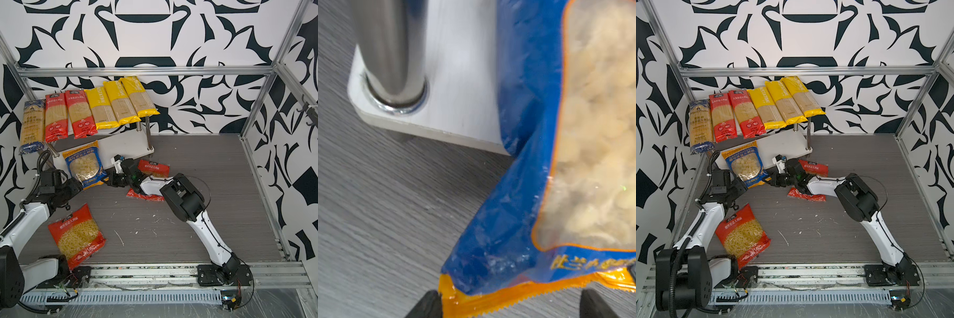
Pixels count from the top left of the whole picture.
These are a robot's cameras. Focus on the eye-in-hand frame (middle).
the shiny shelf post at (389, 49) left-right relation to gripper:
left
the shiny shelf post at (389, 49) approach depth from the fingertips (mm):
25
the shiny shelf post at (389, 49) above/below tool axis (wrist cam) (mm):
up 91
